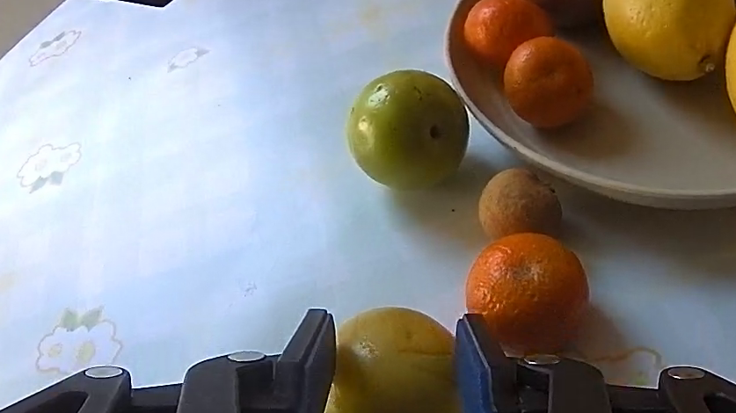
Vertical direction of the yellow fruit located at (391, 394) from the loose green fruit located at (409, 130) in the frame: down
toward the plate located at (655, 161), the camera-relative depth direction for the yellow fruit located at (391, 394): farther
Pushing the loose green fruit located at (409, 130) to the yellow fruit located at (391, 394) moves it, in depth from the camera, closer
